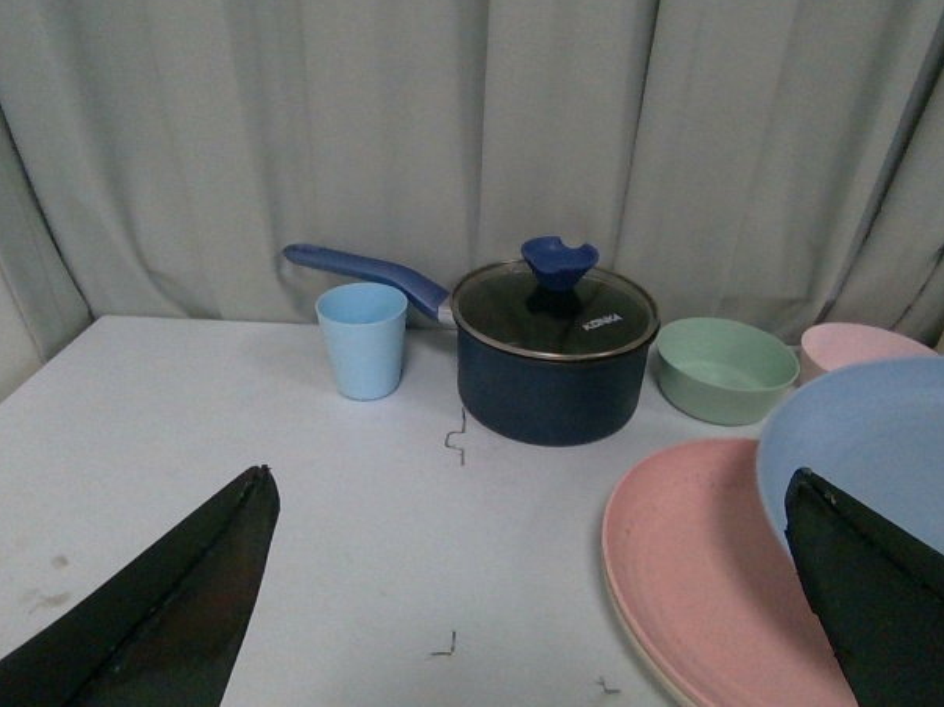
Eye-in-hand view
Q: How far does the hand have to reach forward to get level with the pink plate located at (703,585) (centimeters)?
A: 17.4 centimeters
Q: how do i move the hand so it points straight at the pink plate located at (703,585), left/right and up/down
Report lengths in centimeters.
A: right 13.8 centimeters, then down 24.8 centimeters
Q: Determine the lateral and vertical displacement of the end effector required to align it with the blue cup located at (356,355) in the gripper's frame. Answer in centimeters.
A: left 9.5 centimeters, then down 20.0 centimeters
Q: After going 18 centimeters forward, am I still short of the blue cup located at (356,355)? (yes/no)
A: yes
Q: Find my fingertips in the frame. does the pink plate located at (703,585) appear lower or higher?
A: lower
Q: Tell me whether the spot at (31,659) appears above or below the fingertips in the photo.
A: below
